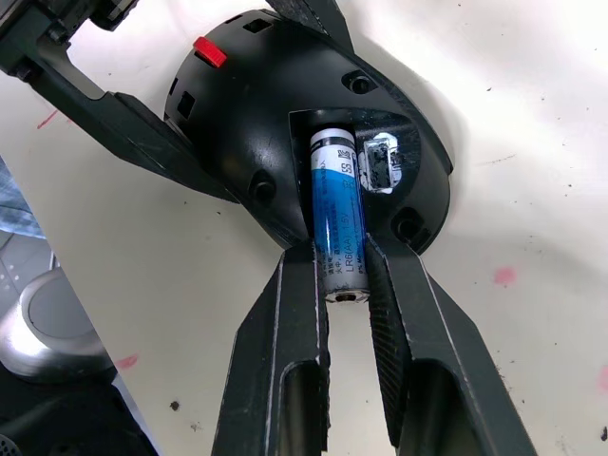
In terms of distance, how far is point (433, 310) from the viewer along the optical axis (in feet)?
0.21

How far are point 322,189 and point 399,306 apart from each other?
44 millimetres

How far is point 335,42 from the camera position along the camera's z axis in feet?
0.39

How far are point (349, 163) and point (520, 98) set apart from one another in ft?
0.22

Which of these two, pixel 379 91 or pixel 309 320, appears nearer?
pixel 309 320

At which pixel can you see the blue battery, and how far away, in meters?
[341, 223], 0.097 meters

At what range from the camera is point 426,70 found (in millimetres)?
130

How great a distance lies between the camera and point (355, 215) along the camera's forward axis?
98 millimetres

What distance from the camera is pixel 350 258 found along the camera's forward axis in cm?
9.2

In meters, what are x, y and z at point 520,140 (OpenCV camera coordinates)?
(0.072, -0.027, 0.117)

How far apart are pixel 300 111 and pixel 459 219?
6.1 cm

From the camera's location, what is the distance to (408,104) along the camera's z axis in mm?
108

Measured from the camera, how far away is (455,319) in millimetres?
65

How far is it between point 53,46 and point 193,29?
0.220ft

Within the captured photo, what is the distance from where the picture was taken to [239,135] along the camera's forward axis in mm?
114

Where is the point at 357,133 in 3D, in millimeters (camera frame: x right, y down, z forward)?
(18, -26, 108)

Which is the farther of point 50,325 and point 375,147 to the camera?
point 50,325

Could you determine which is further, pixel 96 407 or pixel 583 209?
pixel 96 407
